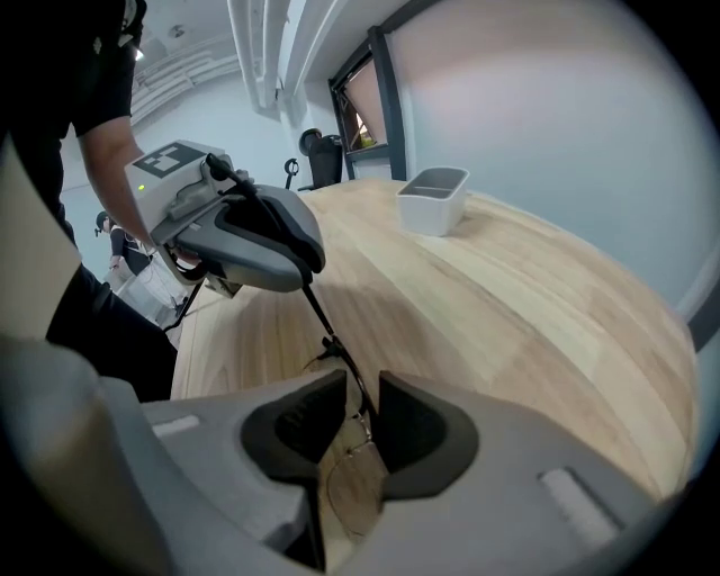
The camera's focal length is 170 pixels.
Tell me the distance from the viewpoint to the spot at (332, 178). Round it. Don't use digits.
One hundred six centimetres.
the depth at the spot at (443, 374)? Round it. Don't use digits.
Eleven centimetres.
Measure the straight-line distance from the spot at (241, 317) to the spot at (455, 237). Round it. Don't use digits.
Thirty-three centimetres.
How far does the spot at (370, 226) lie from the point of view of this shot? Round it. Don't use digits.
Thirty-two centimetres.
Please identify which of the spot at (455, 237) and the spot at (372, 307) is nearest the camera.
The spot at (372, 307).
